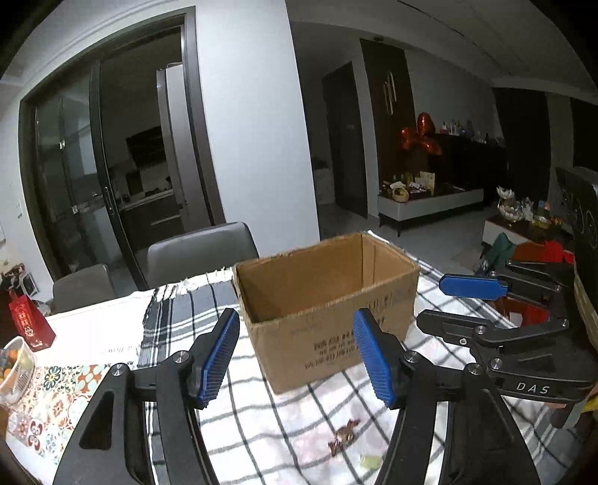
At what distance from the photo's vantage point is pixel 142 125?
2.404 m

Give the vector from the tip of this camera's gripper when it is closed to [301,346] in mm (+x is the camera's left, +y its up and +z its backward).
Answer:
(-6, -73, -122)

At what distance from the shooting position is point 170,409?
0.164 ft

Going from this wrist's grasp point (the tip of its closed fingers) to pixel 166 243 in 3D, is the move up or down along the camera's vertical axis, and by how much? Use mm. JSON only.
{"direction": "up", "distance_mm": 67}

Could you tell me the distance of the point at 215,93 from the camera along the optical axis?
3.326 ft

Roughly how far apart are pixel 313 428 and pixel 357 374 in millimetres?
109

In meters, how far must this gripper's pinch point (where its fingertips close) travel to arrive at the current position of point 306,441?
0.221

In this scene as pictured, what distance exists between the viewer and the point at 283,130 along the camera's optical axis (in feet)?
4.040

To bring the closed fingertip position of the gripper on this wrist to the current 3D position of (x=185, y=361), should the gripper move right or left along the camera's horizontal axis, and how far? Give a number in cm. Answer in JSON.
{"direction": "left", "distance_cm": 4.1}

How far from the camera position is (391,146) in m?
2.235

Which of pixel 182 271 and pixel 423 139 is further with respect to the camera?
pixel 423 139

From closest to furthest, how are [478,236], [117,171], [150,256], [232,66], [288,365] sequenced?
[288,365]
[150,256]
[232,66]
[478,236]
[117,171]

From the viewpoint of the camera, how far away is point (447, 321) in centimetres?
11.6

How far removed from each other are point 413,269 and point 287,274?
19.6 centimetres

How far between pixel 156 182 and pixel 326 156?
2697mm

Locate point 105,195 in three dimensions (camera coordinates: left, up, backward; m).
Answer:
(1.241, 0.381, -1.078)

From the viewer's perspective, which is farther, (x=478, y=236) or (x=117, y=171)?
(x=117, y=171)

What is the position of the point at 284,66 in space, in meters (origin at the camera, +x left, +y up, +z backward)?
(0.071, 1.136, -1.050)

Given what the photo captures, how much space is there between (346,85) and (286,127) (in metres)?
1.867

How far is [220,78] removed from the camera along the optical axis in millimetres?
982

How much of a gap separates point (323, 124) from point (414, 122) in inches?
58.42

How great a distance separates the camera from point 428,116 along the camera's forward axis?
6.882 feet

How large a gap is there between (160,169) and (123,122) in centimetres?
104.3

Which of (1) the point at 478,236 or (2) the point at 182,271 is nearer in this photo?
(2) the point at 182,271

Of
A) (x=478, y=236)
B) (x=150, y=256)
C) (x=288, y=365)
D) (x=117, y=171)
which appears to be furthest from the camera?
(x=117, y=171)

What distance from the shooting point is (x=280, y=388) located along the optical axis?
281mm

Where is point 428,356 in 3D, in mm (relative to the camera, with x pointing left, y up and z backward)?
(-212, -166, -299)
